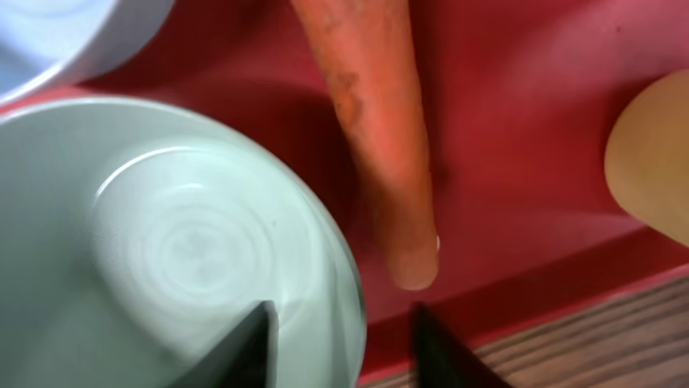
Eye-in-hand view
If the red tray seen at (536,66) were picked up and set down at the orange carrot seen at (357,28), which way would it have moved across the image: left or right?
left

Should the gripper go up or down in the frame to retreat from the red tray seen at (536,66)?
down

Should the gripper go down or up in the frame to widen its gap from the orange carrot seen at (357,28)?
down

